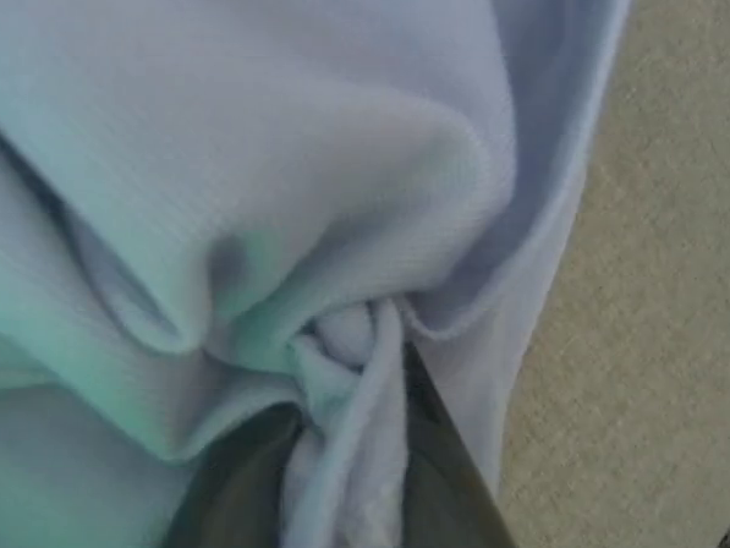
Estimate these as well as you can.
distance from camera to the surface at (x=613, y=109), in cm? 16.4 cm
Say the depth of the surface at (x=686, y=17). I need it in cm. 18.3 cm
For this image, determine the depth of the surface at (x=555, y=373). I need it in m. 0.148 m
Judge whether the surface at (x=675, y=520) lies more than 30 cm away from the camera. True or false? false
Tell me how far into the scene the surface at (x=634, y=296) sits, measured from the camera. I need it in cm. 16.1 cm
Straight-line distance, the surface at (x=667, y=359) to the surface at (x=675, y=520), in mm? 44 mm
